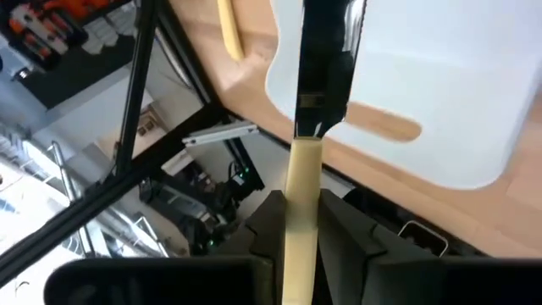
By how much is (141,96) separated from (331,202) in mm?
452

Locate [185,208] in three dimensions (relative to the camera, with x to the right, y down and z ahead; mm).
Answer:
(-225, 141, 706)

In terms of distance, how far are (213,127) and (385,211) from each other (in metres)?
0.35

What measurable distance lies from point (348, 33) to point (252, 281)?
0.07m

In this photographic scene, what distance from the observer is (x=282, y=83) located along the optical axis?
0.19m

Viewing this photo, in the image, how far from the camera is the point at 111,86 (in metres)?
3.78

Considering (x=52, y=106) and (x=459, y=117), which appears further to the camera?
(x=52, y=106)

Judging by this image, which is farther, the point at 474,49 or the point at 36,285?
the point at 36,285

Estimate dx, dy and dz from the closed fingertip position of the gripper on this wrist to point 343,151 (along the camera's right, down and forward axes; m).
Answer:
(0.075, -0.022, 0.223)

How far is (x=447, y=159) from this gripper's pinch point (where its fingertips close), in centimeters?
7.2

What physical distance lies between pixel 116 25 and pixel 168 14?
2098mm

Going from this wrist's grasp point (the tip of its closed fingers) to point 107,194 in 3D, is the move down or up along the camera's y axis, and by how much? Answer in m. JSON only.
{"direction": "down", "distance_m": 0.053}

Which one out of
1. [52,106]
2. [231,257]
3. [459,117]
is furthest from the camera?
[52,106]

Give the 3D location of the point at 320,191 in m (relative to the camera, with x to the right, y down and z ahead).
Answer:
(0.018, 0.014, 0.101)

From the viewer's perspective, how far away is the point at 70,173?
13.102 feet

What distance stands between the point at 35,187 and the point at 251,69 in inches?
178.76

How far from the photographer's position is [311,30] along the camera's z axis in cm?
7.8

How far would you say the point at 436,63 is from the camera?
0.562 feet

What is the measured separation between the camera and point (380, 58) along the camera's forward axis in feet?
0.63

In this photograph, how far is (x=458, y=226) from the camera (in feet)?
0.86

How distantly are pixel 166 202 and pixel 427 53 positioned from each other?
2.246ft

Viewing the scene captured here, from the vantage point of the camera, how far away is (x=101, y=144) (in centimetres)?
404.1

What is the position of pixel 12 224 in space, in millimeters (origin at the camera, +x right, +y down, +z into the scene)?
(-3057, 832, 3198)

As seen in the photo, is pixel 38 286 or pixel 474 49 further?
pixel 38 286

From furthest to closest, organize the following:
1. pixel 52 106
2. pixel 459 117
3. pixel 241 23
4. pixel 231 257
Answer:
pixel 52 106
pixel 241 23
pixel 459 117
pixel 231 257

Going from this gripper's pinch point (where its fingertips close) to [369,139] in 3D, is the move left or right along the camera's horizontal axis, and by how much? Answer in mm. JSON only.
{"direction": "right", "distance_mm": 45}

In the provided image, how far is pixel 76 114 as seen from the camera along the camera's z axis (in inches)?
146.56
